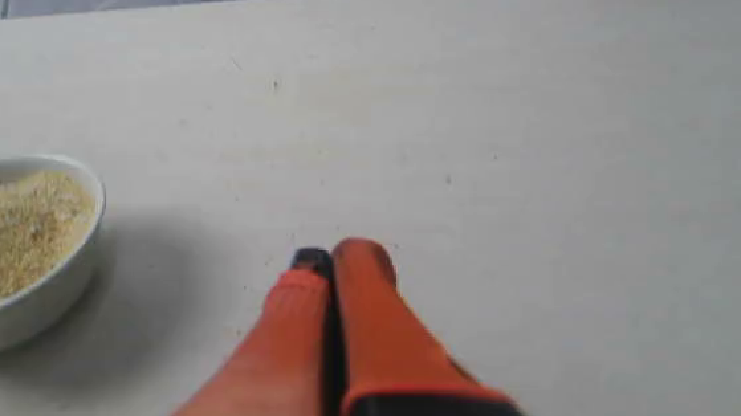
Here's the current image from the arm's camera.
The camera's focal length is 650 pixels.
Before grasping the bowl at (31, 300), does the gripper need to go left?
yes
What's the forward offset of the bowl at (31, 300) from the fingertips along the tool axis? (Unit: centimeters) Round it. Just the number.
17
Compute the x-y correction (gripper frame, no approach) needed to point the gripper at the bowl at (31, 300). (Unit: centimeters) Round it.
14 left and 12 down
